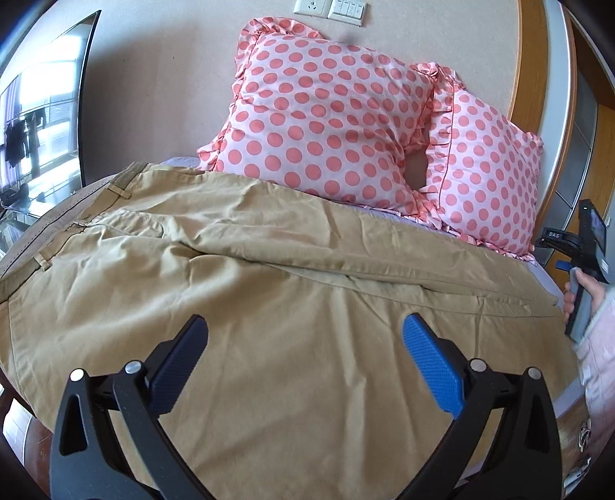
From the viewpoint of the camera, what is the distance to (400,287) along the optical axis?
0.823ft

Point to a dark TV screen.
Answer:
(42, 115)

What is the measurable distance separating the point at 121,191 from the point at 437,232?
1.910 feet

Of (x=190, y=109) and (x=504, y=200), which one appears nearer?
(x=504, y=200)

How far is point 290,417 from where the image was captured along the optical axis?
122 mm

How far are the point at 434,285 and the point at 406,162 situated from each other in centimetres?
41.1

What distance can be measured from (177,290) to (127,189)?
0.244 metres

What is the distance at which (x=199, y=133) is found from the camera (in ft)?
1.728

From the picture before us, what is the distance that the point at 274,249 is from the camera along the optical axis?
229 millimetres

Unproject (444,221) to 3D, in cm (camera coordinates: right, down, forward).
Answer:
(30.0, -6.5, 45.3)

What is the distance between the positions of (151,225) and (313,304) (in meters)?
0.195

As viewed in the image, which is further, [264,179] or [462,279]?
[264,179]

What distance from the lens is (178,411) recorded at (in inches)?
4.08

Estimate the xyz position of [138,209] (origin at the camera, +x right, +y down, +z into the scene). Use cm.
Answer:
(-22.9, -5.7, 26.0)

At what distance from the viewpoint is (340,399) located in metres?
0.138

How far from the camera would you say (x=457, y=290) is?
258mm

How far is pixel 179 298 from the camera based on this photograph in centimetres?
16.5

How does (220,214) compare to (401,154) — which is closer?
(220,214)
